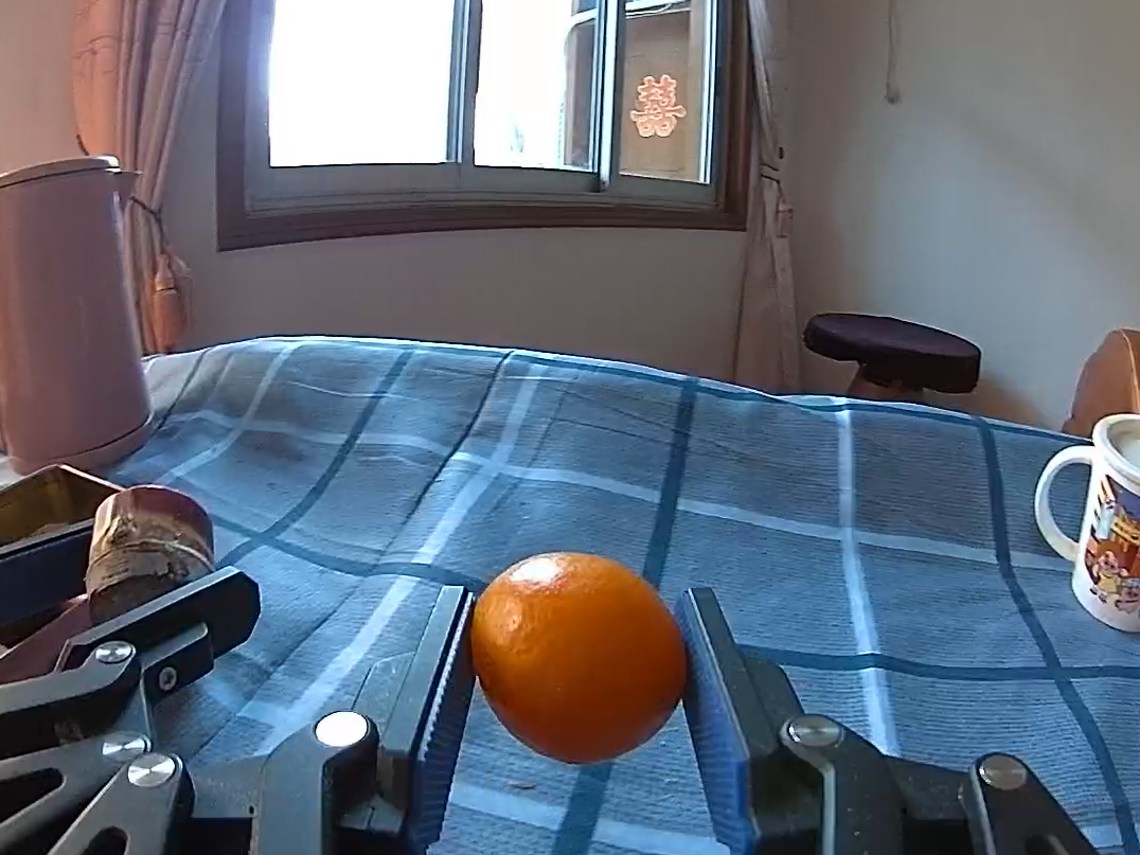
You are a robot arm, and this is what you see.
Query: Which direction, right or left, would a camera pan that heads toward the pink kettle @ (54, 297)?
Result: left
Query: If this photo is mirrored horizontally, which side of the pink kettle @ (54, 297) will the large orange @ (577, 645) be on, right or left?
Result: left
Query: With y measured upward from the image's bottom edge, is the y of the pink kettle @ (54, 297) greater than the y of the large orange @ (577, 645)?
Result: yes
